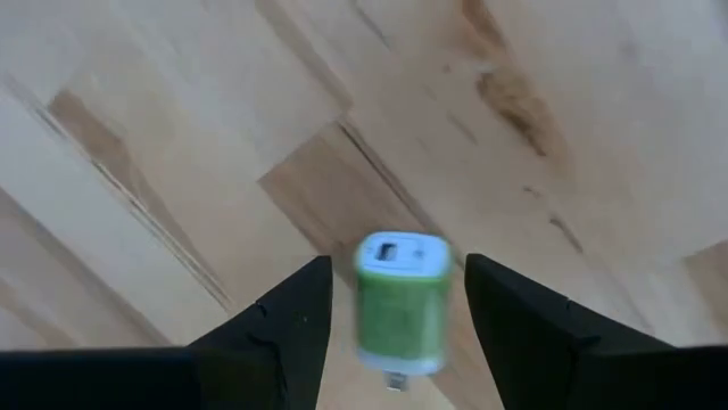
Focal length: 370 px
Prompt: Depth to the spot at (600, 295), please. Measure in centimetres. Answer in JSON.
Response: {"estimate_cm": 12}

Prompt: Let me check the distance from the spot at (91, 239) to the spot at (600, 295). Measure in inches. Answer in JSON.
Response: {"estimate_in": 8}

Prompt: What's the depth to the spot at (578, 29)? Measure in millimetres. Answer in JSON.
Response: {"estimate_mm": 96}

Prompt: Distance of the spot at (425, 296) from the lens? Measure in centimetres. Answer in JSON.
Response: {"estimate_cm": 10}

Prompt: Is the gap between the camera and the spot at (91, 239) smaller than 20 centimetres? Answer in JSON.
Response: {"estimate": true}

